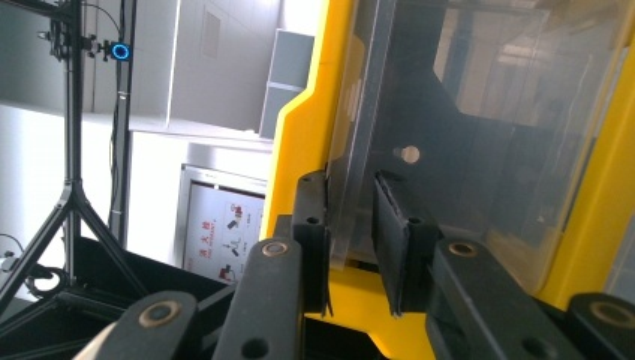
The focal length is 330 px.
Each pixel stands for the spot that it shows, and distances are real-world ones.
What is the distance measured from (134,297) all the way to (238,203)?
544 mm

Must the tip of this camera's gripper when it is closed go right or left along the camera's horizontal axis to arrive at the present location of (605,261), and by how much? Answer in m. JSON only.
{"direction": "right", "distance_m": 0.067}

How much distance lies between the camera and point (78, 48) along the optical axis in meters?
1.114

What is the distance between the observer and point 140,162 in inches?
57.41

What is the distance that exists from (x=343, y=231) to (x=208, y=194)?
4.572 feet

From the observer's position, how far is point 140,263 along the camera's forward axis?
126.7 centimetres

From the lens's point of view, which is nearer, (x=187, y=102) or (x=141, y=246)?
(x=141, y=246)

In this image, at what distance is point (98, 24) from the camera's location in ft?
4.235

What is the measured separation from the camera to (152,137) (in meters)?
1.433

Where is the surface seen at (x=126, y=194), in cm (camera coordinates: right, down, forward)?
(-86.8, 6.3, 146.5)

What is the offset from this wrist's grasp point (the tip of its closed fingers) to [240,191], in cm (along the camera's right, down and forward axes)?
(-33.6, 3.9, 125.4)

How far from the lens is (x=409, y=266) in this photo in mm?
76

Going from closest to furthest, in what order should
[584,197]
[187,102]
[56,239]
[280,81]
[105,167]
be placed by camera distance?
[584,197] → [56,239] → [105,167] → [280,81] → [187,102]

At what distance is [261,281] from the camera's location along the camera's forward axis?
61 millimetres

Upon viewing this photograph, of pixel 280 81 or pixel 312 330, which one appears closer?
pixel 312 330

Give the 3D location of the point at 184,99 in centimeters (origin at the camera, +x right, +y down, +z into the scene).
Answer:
(-84.9, -51.3, 206.5)

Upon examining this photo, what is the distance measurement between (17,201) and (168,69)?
3.292 feet

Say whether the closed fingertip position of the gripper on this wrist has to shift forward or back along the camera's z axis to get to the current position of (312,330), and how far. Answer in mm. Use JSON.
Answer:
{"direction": "forward", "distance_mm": 1088}

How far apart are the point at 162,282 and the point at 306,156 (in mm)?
1379

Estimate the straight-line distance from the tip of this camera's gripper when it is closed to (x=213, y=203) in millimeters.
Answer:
1374

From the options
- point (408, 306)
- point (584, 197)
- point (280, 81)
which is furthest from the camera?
point (280, 81)

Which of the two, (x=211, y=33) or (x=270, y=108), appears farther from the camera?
(x=211, y=33)

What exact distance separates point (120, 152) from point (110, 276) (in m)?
0.527

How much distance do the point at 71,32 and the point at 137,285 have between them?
0.928 metres

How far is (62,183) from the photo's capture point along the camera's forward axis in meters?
1.424

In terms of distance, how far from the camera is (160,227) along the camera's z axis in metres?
1.474

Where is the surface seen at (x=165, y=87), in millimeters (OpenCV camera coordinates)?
(-904, -547, 1916)
